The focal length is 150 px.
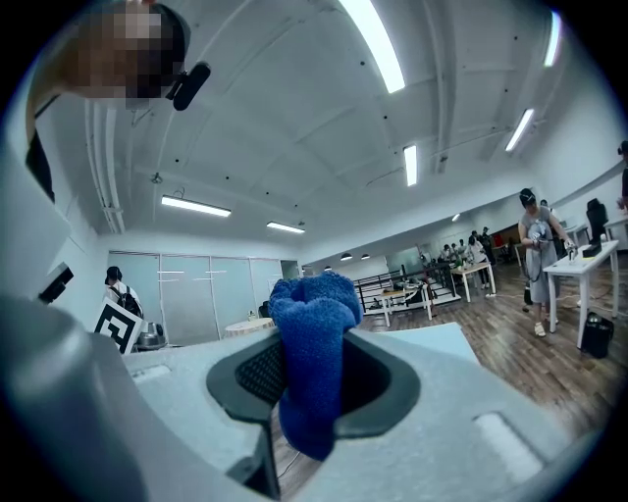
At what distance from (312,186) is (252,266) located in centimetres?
270.2

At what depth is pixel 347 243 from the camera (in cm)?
472.4

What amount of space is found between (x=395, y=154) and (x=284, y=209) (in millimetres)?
3161

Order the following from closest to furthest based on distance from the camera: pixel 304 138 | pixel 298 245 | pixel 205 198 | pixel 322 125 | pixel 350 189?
pixel 322 125, pixel 304 138, pixel 205 198, pixel 350 189, pixel 298 245

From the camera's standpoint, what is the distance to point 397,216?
12.714ft

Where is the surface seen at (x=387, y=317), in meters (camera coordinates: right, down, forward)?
(1.556, 1.419, 2.899)

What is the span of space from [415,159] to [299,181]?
99.29 inches

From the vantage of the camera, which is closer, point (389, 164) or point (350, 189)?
point (389, 164)

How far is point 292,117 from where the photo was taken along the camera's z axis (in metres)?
1.837

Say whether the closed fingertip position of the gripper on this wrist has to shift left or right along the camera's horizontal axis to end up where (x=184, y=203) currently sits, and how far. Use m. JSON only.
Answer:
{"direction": "left", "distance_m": 2.066}

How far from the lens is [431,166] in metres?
3.001

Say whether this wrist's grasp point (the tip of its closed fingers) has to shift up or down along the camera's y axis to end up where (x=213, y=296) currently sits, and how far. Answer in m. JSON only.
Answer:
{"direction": "down", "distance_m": 0.938}

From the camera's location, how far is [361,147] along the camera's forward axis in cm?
259.8

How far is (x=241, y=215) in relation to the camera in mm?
3923

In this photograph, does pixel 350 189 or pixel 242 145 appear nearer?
pixel 242 145

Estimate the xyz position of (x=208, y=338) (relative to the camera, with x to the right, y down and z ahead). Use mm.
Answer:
(-2274, 1832, 2456)

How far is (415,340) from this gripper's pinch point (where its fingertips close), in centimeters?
114.5

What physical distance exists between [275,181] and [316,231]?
258.9 cm

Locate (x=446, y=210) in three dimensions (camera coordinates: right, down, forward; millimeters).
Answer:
(3491, -1125, 3095)

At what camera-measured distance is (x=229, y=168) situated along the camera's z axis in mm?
2470

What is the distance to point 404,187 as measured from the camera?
3.768 m

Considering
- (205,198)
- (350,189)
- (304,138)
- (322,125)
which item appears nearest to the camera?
(322,125)

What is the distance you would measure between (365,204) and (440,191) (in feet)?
7.328

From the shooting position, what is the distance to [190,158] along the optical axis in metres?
1.938

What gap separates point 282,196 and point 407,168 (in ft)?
9.885

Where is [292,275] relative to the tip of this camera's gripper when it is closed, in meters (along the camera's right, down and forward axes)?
(-0.853, 0.795, 5.326)

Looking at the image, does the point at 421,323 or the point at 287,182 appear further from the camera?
the point at 287,182
